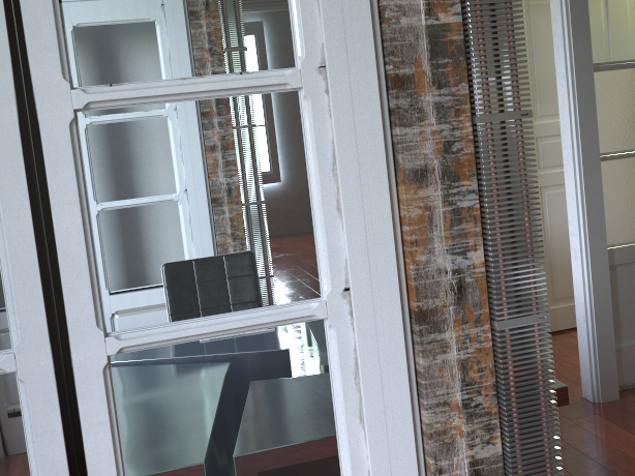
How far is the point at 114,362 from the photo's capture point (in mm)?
1659

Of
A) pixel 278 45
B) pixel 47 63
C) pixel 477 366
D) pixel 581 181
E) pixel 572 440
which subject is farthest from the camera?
pixel 581 181

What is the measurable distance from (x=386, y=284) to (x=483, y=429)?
357 millimetres

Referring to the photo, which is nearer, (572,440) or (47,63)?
(47,63)

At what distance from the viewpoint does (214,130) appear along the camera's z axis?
1.65 metres

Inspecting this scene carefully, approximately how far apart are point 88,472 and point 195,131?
63 cm

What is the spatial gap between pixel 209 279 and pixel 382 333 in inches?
13.4

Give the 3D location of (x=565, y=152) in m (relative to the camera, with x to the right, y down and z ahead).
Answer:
(1.18, -0.40, 4.28)

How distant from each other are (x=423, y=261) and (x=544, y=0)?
413 centimetres

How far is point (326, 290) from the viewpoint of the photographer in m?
1.73

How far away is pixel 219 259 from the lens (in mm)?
1681

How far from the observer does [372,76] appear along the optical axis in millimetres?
1683

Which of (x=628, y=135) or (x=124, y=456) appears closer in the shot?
(x=124, y=456)

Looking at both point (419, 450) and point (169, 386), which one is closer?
point (169, 386)

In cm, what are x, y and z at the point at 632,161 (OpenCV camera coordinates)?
(154, -37, 438)

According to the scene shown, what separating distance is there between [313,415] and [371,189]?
17.4 inches

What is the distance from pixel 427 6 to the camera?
1.68 meters

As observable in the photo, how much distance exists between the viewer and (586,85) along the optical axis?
13.7ft

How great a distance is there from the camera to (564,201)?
18.3 ft

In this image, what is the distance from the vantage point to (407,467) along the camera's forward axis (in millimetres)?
1787

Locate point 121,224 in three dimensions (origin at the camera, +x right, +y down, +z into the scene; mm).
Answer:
(-343, -25, 1634)

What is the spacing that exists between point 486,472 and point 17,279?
37.6 inches

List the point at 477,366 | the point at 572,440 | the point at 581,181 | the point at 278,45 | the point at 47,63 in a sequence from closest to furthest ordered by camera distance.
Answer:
the point at 47,63 < the point at 278,45 < the point at 477,366 < the point at 572,440 < the point at 581,181
